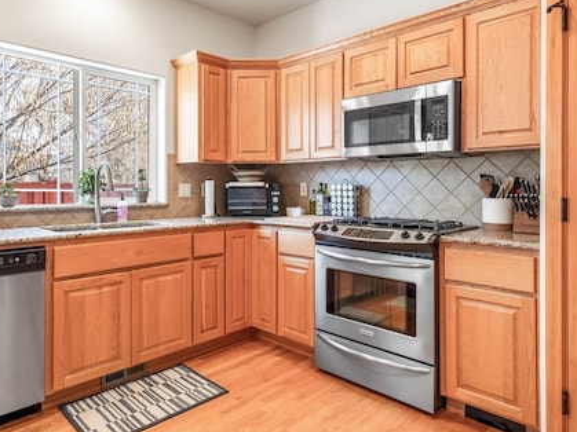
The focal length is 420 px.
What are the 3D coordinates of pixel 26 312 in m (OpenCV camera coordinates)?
(-1.33, 0.49, 2.10)

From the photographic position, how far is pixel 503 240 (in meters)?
2.11

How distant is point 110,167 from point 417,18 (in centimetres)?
239

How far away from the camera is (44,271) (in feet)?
7.07

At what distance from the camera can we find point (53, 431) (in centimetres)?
207

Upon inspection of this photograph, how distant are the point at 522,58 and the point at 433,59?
1.62 feet

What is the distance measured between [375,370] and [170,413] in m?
1.15

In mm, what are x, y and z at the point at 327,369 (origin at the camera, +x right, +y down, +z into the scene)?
(237, 967, 2764)

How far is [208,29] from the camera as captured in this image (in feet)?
12.1

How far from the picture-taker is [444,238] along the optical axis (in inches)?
89.6

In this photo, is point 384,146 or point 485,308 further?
point 384,146

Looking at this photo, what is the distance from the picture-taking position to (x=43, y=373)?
2185 mm

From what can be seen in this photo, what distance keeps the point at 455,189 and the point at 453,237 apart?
720 millimetres

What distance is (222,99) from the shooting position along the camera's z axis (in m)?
3.42

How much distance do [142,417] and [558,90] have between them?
96.0 inches

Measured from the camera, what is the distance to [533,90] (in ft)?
7.24

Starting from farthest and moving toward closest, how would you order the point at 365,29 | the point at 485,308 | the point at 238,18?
the point at 238,18 → the point at 365,29 → the point at 485,308

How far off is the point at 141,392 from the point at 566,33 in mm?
2726

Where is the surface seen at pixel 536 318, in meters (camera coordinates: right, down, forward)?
(1.12, 0.46, 2.02)

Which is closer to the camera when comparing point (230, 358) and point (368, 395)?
point (368, 395)

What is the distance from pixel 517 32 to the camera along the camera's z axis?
224 cm

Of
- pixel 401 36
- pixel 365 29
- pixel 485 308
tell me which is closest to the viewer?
pixel 485 308
